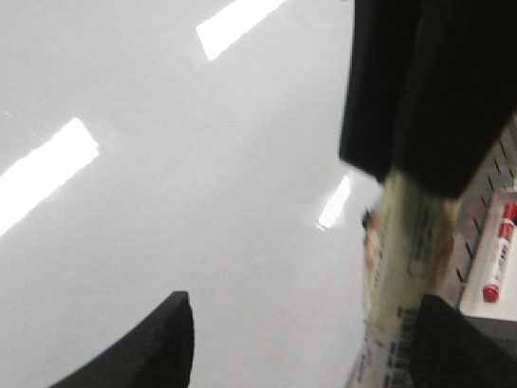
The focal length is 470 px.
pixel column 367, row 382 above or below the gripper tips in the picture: below
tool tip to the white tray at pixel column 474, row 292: 15.7 inches
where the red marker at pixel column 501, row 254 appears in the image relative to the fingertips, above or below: above
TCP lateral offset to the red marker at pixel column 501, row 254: 8.5 inches right
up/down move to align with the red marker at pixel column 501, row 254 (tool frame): 6.6 inches down
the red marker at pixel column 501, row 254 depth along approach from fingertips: 13.7 inches
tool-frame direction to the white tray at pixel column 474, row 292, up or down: down
